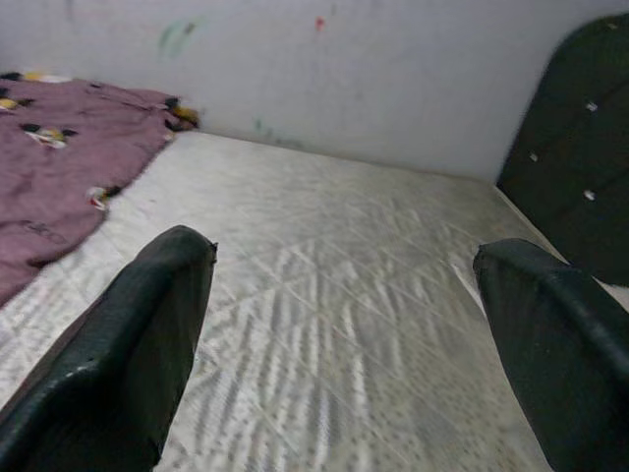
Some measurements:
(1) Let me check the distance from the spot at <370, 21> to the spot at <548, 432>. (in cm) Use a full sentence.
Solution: Taking depth into account, the spot at <370, 21> and the spot at <548, 432> are 129.1 cm apart.
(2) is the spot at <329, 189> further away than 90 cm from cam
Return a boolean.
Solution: true
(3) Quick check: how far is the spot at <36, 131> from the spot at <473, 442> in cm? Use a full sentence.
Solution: The Euclidean distance from the spot at <36, 131> to the spot at <473, 442> measures 116.3 cm.
